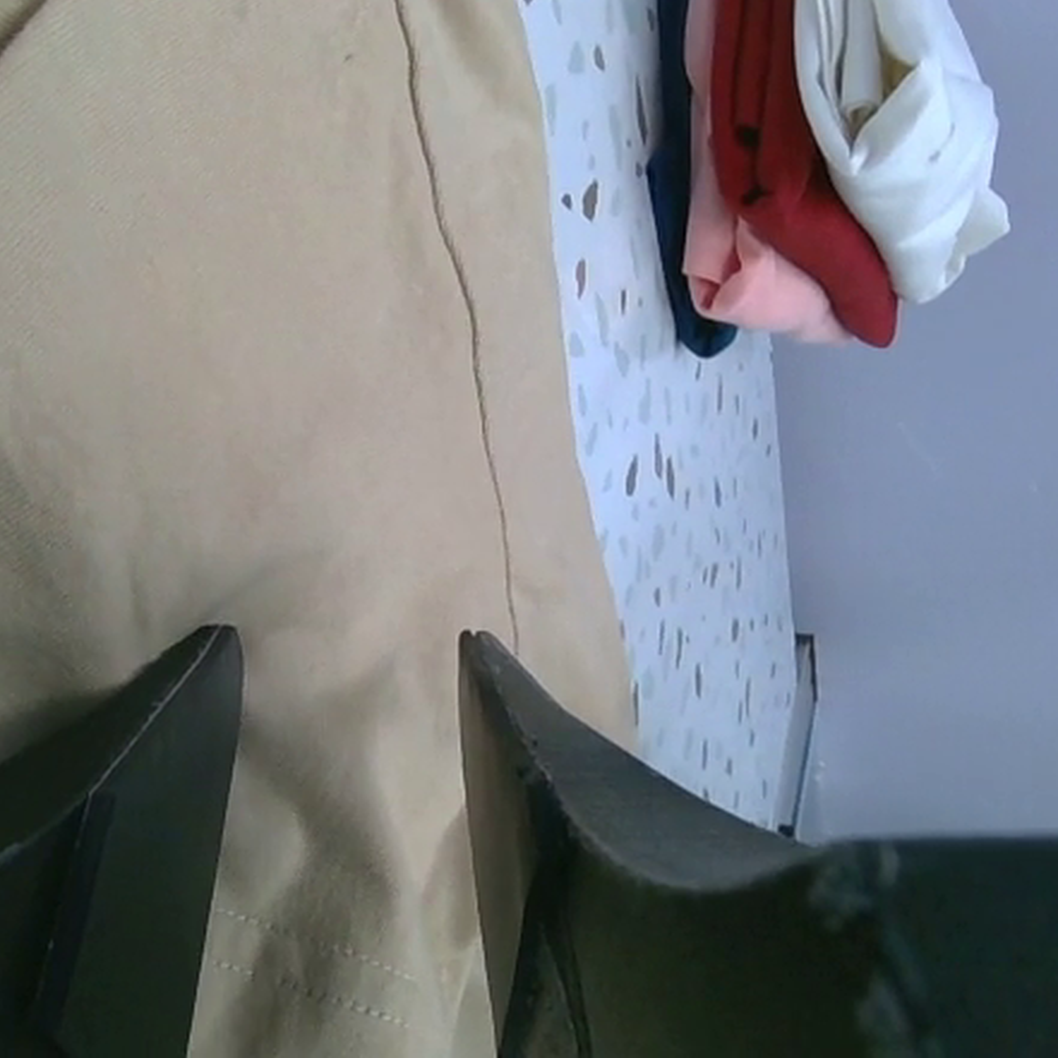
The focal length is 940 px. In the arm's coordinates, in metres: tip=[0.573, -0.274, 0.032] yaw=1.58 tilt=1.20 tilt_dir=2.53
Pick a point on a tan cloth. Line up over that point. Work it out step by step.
Tan cloth: pixel (39, 356)
Where the gripper would land: (259, 635)
Offset right in the picture: about -0.045 m
Offset up in the picture: about 0.040 m
Picture right, in the arm's axes = (cos(yaw), sin(yaw)) = (cos(1.58), sin(1.58)) = (-0.009, 1.000)
Picture up, in the arm's axes = (-sin(yaw), cos(yaw)) = (-1.000, -0.009)
Move = offset right * picture right + offset up * picture up = -0.045 * (-0.009, 1.000) + 0.040 * (-1.000, -0.009) = (-0.040, -0.045) m
New position = tip + move = (0.573, -0.274) + (-0.040, -0.045) = (0.533, -0.319) m
Length of the move = sqrt((-0.040)^2 + (-0.045)^2) = 0.060 m
Lined up to begin with (within 0.02 m)? 0.060 >= 0.02, so no
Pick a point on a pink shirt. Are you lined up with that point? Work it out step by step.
Pink shirt: pixel (744, 284)
Where the gripper would land: (259, 635)
Offset right in the picture: about 0.278 m
Offset up in the picture: about 0.113 m
Picture right, in the arm's axes = (cos(yaw), sin(yaw)) = (cos(1.58), sin(1.58)) = (-0.009, 1.000)
Picture up, in the arm's axes = (-sin(yaw), cos(yaw)) = (-1.000, -0.009)
Move = offset right * picture right + offset up * picture up = 0.278 * (-0.009, 1.000) + 0.113 * (-1.000, -0.009) = (-0.116, 0.277) m
New position = tip + move = (0.573, -0.274) + (-0.116, 0.277) = (0.457, 0.003) m
Length of the move = sqrt((-0.116)^2 + 0.277^2) = 0.300 m
Lined up (within 0.02 m)? 0.300 >= 0.02, so no
